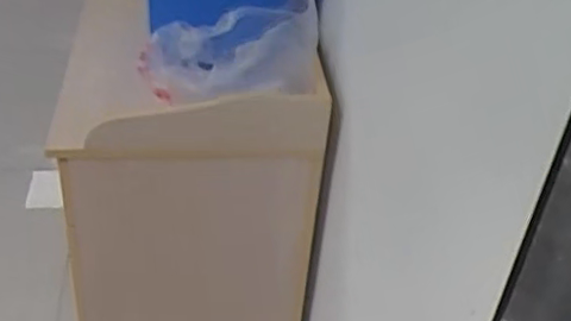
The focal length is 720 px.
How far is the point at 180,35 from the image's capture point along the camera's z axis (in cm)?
94.5

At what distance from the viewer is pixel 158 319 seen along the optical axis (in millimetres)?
1342

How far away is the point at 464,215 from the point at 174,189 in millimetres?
427

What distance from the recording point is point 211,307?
1311 millimetres

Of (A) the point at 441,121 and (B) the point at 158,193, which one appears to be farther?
(B) the point at 158,193

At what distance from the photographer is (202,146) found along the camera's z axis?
0.972 metres

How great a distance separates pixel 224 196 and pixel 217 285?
0.256 m

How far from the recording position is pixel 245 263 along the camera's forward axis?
1.223m

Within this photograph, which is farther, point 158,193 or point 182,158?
point 158,193

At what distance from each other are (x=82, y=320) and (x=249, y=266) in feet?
1.133

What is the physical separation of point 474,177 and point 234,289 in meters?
0.489

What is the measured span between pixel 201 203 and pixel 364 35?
35.6 cm

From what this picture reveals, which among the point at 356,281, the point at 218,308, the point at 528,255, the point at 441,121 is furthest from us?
the point at 218,308

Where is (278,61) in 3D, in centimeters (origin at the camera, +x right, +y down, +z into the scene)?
(-0.8, -12.5, 91.4)

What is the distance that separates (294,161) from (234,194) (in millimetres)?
124

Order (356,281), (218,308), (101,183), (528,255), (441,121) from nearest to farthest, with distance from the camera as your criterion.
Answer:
(528,255) → (441,121) → (101,183) → (356,281) → (218,308)

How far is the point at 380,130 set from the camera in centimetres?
95.7

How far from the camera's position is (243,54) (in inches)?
35.83

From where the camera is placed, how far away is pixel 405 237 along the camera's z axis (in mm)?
1102

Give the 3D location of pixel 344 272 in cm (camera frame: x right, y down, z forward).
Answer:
(9.6, 18.3, 118.0)

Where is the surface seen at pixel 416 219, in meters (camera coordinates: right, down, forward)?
(0.194, 0.087, 1.075)

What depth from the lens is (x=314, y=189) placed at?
105.4 centimetres

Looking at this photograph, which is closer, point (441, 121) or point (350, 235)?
point (441, 121)
